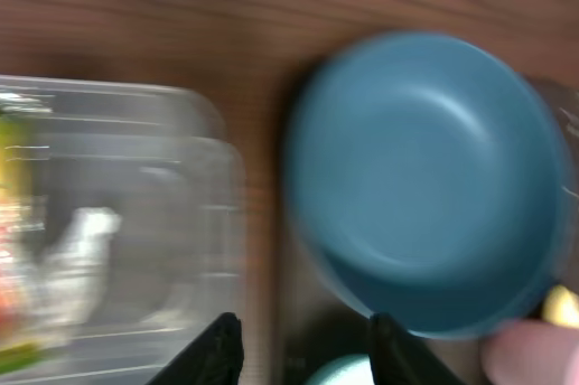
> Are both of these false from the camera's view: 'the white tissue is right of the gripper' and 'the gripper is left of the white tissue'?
yes
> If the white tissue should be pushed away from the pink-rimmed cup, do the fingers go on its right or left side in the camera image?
right
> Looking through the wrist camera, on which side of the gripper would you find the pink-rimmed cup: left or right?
right
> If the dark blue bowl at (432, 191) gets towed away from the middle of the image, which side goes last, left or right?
left
